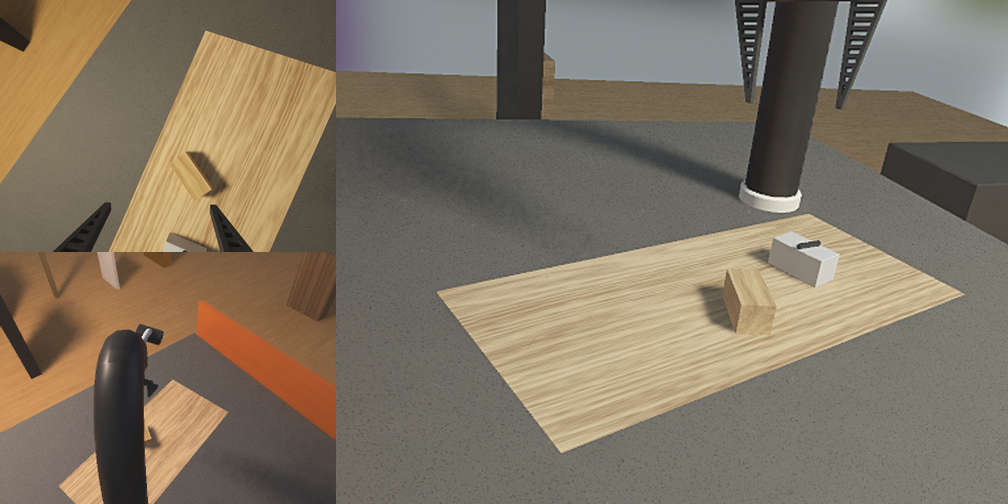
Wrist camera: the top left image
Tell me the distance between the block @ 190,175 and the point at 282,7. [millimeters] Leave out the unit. 342
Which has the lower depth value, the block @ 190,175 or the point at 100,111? block @ 190,175
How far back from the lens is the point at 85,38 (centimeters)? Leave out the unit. 134.1
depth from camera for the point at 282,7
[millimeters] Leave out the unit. 360
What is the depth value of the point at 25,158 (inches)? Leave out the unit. 17.3
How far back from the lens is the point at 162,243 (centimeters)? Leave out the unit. 37.1
